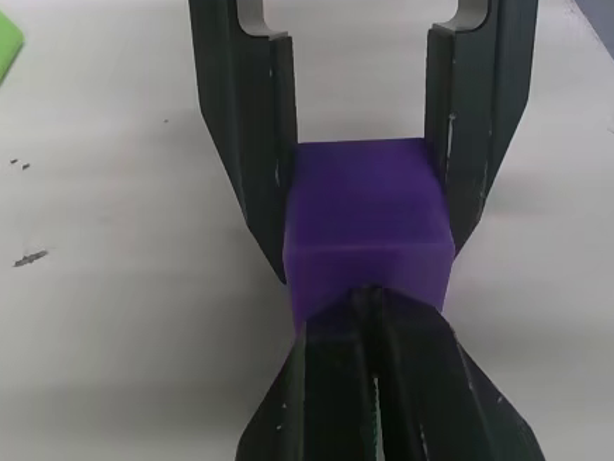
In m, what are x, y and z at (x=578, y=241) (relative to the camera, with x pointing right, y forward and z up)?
(0.063, 0.128, -0.002)

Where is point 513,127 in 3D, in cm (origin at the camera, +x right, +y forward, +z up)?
(3.7, 9.9, 1.8)

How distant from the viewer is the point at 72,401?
0.350ft

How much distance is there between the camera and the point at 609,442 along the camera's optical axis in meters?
0.10

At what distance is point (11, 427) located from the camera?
4.08 inches

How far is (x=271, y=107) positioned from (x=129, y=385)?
0.198ft

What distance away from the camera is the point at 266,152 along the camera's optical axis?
0.10 m

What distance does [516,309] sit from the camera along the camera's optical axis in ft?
0.38

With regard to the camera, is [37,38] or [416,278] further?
[37,38]

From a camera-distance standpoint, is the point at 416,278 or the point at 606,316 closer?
the point at 416,278

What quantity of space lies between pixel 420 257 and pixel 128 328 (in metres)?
0.06

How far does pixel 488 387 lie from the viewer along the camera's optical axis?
2.74 inches

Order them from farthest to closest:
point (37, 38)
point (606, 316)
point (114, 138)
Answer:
1. point (37, 38)
2. point (114, 138)
3. point (606, 316)

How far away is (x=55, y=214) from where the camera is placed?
14.0 cm

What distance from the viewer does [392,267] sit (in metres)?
0.09

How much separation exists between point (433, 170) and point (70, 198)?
93 mm

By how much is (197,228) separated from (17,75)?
0.310 ft

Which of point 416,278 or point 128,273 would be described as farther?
point 128,273

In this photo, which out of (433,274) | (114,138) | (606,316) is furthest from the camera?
(114,138)

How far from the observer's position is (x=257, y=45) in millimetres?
96

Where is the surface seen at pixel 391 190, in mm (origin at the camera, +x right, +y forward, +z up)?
(15, 98, 7)

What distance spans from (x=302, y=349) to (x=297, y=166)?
0.04 meters
